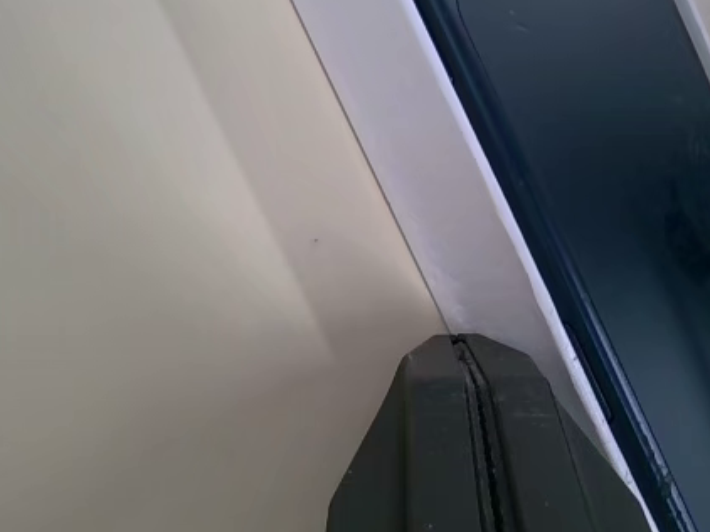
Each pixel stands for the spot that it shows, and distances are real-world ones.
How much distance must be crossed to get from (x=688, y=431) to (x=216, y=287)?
0.076 m

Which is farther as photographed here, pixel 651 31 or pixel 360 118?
pixel 651 31

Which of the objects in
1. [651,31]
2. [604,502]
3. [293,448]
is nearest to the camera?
[604,502]

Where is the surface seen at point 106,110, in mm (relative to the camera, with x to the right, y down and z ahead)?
(-32, -20, 89)

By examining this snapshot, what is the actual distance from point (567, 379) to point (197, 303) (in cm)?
5.1

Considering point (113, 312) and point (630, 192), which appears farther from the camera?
point (630, 192)

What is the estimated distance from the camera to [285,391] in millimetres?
91

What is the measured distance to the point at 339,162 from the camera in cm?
10.7

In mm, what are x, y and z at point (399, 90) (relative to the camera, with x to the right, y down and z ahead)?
(6, -25, 96)

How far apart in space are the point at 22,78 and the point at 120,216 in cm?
2.0

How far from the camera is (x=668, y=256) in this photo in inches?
4.45

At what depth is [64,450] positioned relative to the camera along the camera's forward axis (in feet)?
0.246

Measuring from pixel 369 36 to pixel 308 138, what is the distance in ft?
0.060

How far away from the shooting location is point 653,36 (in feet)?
0.455

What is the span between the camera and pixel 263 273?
0.095 meters

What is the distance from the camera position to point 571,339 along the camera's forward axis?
9.5 centimetres

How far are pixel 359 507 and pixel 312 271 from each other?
43mm

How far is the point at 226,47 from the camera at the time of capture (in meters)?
0.103

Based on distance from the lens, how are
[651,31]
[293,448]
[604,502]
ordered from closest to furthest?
[604,502] → [293,448] → [651,31]

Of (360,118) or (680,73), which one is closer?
(360,118)

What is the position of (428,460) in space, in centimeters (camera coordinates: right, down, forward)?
(0.7, 1.9, 6.4)

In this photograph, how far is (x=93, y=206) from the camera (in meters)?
0.084
